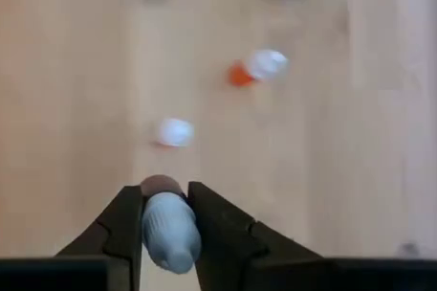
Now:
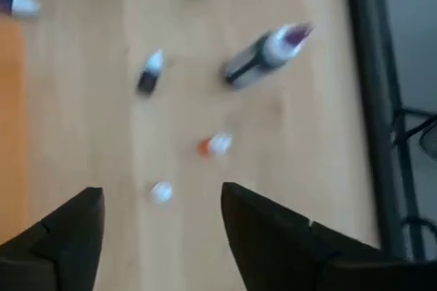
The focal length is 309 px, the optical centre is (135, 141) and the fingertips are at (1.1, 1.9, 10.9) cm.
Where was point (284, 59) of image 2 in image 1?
out of view
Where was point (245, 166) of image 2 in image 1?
[292, 98]
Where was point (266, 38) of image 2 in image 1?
out of view
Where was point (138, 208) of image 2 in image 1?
[137, 155]
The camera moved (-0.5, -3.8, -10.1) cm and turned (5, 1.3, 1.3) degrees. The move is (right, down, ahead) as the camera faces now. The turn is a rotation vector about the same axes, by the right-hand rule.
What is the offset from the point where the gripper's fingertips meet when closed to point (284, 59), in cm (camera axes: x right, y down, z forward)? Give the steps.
Match in image 1: out of view, so can't triangulate
Estimated depth ~ 26.9 cm
Right of the camera = (x - centre x) * depth / focal length = (284 - 135) * 26.9 / 309 = 13.0 cm
Down from the camera = (y - centre y) * depth / focal length = (59 - 141) * 26.9 / 309 = -7.1 cm
Offset = (right, down, depth) - fingertips = (13.0, -7.1, 26.9) - (1.1, 1.9, 10.9) = (11.9, -9.0, 16.0) cm
If I closed now, would that point be between the fingertips? no
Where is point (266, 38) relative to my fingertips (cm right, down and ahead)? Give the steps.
Match in image 1: out of view, so can't triangulate
Estimated depth ~ 27.5 cm
Right of the camera = (x - centre x) * depth / focal length = (266 - 135) * 27.5 / 309 = 11.7 cm
Down from the camera = (y - centre y) * depth / focal length = (38 - 141) * 27.5 / 309 = -9.2 cm
Offset = (right, down, depth) - fingertips = (11.7, -9.2, 27.5) - (1.1, 1.9, 10.9) = (10.6, -11.1, 16.6) cm
If I closed now, would that point be between the fingertips? no
